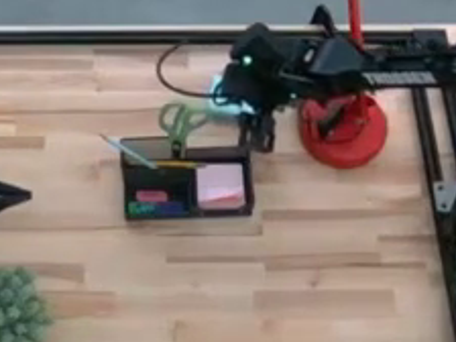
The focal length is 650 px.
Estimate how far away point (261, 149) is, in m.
1.00
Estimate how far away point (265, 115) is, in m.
1.01
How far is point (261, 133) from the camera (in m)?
1.00
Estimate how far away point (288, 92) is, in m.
0.92
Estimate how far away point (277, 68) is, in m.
0.89
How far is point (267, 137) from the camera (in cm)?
100.0
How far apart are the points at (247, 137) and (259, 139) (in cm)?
2.1
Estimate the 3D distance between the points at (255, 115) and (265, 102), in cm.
4.1
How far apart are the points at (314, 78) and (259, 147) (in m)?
0.19
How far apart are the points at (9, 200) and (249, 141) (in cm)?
36.6
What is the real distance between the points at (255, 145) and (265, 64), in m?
0.15
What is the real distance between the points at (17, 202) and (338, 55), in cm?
47.8
